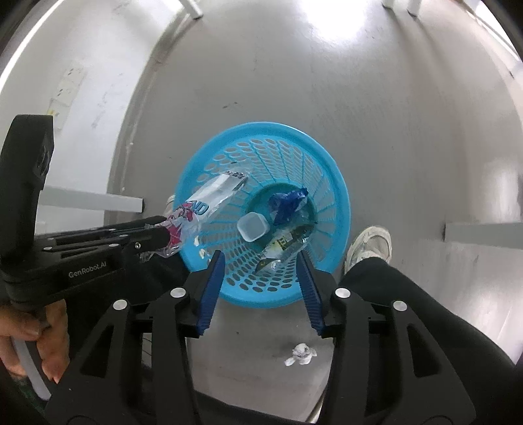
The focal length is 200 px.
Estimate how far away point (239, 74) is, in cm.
58.9
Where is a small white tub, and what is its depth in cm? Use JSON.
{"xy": [252, 226], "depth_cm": 48.0}
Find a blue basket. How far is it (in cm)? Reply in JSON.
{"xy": [261, 288], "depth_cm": 29.9}
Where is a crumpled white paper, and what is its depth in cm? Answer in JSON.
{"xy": [301, 354], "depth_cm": 42.7}
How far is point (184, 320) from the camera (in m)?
0.066
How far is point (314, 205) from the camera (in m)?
0.476
